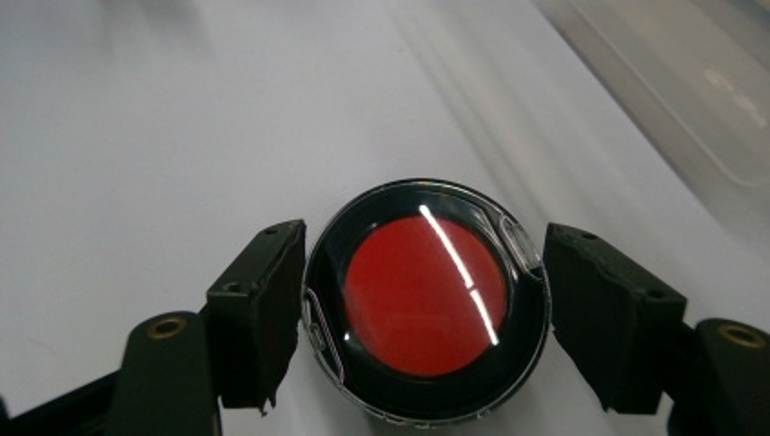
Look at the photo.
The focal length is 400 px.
Could a parallel gripper set to 6 centimeters close around the red disc?
Answer:
Yes.
Estimate the distance between the camera and the red disc. (in cm)
Answer:
Approximately 8.3 centimeters.
